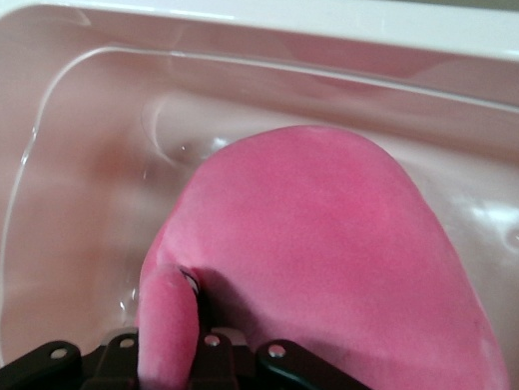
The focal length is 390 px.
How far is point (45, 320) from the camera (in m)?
0.242
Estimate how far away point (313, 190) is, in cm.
15.2
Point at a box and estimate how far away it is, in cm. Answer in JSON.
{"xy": [84, 4], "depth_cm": 13.4}
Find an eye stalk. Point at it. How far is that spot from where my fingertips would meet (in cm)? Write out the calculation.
Where the fingertips would meet: pixel (180, 311), depth ≈ 16.4 cm
Eye stalk: pixel (164, 329), depth ≈ 10.4 cm
Forward = object depth - fingertip depth = 10.4 - 16.4 = -6.0 cm
Right of the fingertips ≈ -0.1 cm
Down from the fingertips ≈ -1.7 cm
Distance = sqrt(forward^2 + right^2 + down^2) = sqrt((-6.0)^2 + (-0.1)^2 + (-1.7)^2) = 6.2 cm
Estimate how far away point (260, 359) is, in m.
0.108
